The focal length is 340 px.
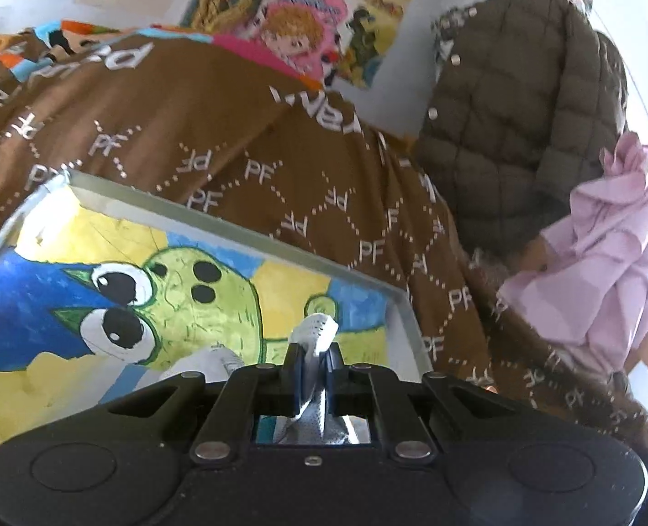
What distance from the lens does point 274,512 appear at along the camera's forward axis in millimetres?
43

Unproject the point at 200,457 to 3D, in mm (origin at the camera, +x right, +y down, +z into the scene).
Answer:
(-23, 37, 55)

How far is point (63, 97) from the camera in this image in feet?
0.813

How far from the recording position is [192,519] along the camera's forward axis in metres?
0.039

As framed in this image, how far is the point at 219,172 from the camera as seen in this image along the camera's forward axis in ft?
1.048

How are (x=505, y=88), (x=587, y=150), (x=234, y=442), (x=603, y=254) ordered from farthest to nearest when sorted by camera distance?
(x=505, y=88) > (x=587, y=150) > (x=603, y=254) > (x=234, y=442)

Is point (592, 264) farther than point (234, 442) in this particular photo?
Yes

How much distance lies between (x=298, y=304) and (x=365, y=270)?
106 mm

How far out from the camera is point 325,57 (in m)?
0.754

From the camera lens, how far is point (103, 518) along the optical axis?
0.034 meters

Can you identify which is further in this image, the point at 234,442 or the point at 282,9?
the point at 282,9

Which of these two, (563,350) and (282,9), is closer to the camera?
(563,350)

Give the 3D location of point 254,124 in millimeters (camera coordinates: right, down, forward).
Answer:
(-78, -158, 362)

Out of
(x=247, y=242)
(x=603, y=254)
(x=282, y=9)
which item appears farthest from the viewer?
(x=282, y=9)

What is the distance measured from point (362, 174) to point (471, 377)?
0.914 ft

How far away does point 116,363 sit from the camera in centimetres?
15.7

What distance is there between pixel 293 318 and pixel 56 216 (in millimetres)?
219

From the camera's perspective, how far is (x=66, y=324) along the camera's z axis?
0.574 ft

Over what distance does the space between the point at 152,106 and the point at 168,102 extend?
0.020 meters

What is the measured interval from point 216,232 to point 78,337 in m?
0.144

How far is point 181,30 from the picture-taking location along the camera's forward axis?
1.311ft

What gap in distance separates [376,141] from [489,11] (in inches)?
17.82

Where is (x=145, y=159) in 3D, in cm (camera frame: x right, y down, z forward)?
(-16.8, -9.9, 28.2)
